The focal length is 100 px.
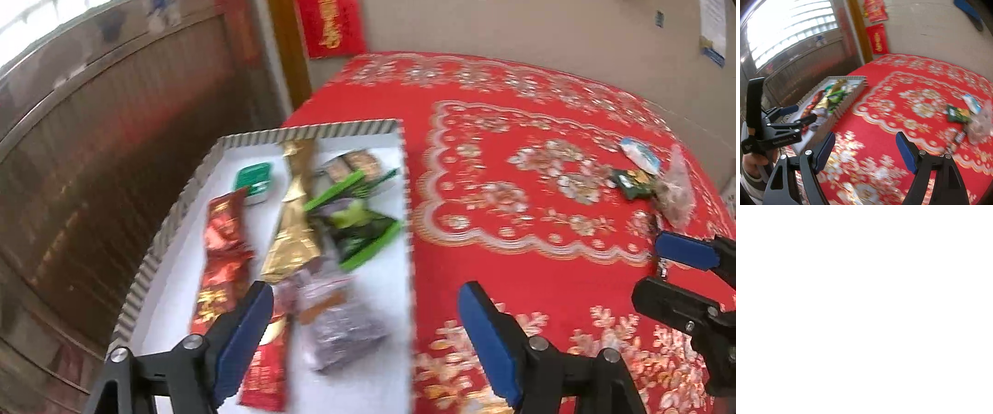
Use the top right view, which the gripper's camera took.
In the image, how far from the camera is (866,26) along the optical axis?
59.6cm

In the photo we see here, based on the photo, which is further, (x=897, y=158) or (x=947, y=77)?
(x=947, y=77)

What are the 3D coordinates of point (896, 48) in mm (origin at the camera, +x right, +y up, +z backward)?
(228, 425, -593)

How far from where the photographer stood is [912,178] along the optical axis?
11.8 cm

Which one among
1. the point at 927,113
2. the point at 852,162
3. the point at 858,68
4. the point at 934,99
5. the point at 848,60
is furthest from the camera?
the point at 858,68

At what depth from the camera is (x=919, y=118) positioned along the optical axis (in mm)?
202

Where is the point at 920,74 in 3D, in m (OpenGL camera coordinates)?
(0.226, 0.131, -0.338)

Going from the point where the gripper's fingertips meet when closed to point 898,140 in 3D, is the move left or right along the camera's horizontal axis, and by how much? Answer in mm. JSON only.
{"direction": "right", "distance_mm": 38}

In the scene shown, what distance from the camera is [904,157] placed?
8.3 cm

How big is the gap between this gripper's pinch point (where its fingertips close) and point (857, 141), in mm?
84

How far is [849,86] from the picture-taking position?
33.4cm

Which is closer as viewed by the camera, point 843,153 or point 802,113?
point 843,153

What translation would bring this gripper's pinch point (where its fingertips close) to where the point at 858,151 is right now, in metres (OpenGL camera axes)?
(-0.015, -0.055, -0.055)

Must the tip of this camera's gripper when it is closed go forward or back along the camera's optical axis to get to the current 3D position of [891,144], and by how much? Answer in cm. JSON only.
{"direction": "forward", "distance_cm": 4.9}

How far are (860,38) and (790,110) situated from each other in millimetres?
728

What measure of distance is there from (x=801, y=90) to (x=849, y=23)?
61.3cm

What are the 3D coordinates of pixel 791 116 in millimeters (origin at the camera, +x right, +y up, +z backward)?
(-304, -40, -312)

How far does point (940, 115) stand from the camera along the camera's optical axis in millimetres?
189

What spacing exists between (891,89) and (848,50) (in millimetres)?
560

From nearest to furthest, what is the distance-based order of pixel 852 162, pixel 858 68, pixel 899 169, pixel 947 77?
pixel 899 169 → pixel 852 162 → pixel 947 77 → pixel 858 68

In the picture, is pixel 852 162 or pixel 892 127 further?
pixel 892 127

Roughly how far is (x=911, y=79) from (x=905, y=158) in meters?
0.316

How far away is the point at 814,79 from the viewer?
556 millimetres

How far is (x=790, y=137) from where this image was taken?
103 millimetres

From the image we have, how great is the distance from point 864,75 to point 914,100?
10.49 inches

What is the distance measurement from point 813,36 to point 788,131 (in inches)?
23.73
